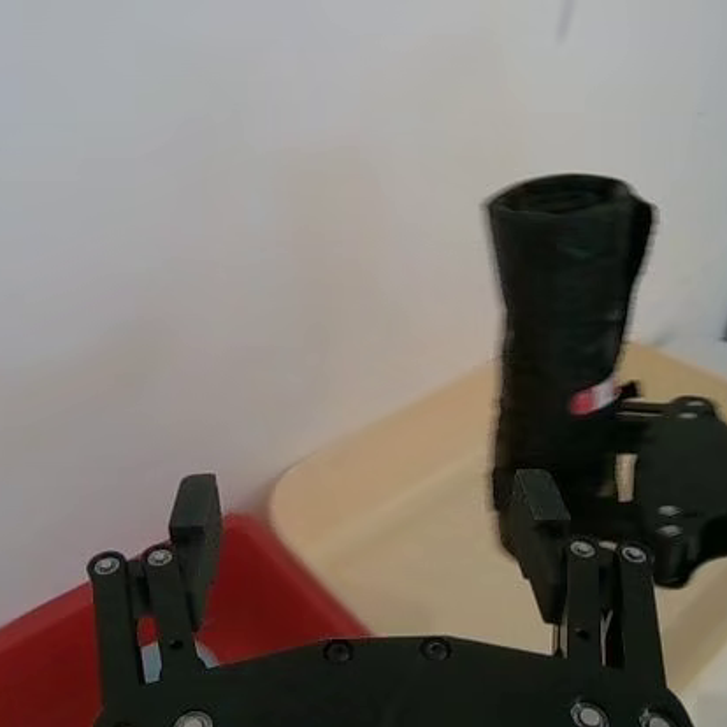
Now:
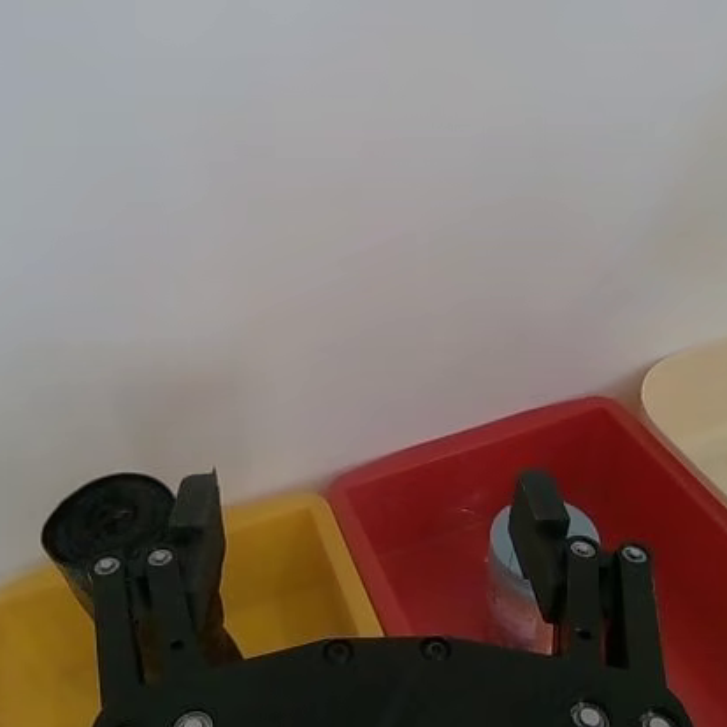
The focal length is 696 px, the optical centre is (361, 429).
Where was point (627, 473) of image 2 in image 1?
[269, 587]
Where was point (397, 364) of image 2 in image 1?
out of view
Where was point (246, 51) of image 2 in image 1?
out of view
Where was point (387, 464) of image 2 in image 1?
[12, 635]
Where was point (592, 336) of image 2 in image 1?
[212, 462]
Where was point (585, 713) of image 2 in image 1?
on the gripper
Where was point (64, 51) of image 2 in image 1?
out of view
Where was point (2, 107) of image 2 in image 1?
out of view
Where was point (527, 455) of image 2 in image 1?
hidden
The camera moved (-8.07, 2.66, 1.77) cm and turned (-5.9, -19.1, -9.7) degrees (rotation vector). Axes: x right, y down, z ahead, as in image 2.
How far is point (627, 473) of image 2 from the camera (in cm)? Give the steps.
Match in image 1: (269, 587)
Lens distortion: small
Without the rotation = (269, 587) rotated by (5.9, 19.1, 9.7) degrees = (483, 516)
Parallax in x = 483 - 627 = -144 px
Pixels from centre = 483 - 361 = 122 px
Depth = (focal length × move right - pixels from centre × move ahead) / parallax = (696 × (-8.07) - 122 × 1.77) / (-144) = (-5616.72 - 215.94) / (-144) = -5832.66 / (-144) = 40.5 cm
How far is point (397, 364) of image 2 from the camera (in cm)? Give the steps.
Match in image 1: out of view, so can't triangulate
Depth ≈ 36.3 cm
